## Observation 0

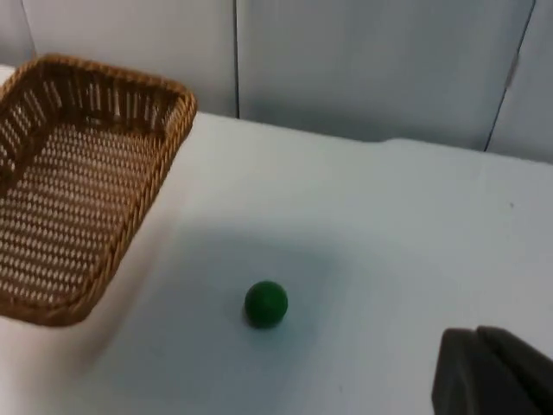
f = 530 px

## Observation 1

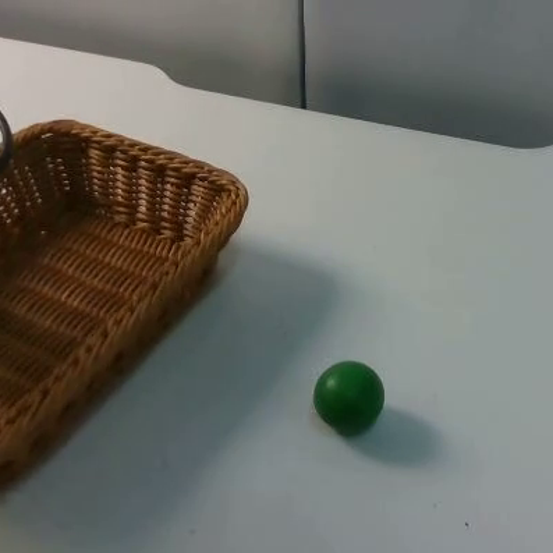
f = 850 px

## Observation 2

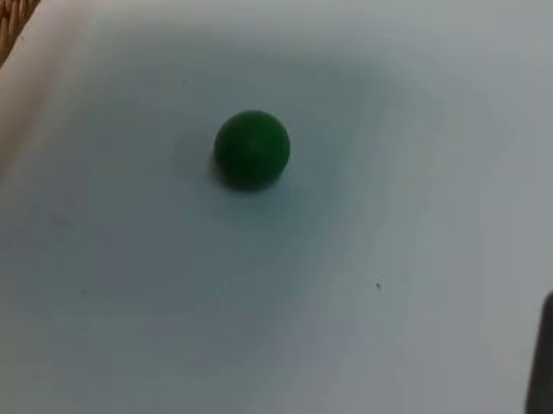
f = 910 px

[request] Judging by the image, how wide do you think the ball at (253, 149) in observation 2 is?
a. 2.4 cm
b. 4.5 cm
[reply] b
